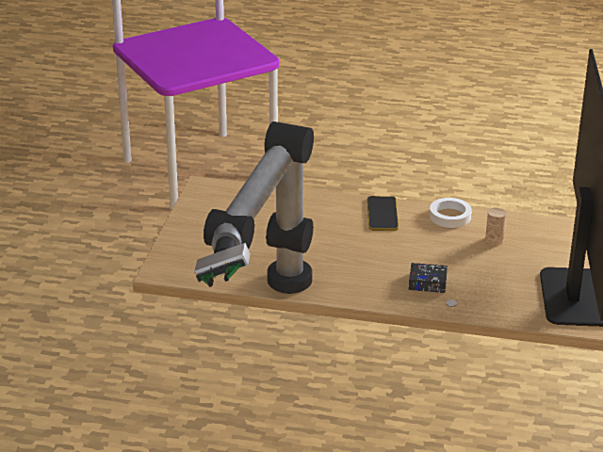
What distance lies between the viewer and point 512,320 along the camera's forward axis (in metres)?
3.151

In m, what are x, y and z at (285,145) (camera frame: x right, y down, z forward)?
(-0.036, -0.174, 3.033)

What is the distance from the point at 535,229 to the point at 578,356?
695 mm

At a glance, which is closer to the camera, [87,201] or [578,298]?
[578,298]

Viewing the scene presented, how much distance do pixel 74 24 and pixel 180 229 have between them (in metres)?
2.688

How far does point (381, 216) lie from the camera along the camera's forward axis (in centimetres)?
350.5

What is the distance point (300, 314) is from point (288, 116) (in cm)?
125.8

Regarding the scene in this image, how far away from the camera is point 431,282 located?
3229 millimetres

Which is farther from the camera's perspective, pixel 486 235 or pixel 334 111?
pixel 334 111

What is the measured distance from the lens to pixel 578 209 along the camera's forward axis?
10.127 feet

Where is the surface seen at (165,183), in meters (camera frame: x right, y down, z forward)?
(-0.468, -0.147, 4.828)

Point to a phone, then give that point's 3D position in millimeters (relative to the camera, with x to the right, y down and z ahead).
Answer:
(382, 213), at (204, -32, 3516)

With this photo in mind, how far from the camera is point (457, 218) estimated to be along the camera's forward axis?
11.371ft

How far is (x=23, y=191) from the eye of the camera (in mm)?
4775

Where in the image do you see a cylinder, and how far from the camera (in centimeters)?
(496, 226), 338.0 centimeters

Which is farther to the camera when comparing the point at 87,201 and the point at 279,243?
the point at 87,201

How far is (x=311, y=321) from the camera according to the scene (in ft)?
13.639

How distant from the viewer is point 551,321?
10.295ft

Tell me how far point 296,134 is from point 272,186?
0.125 m
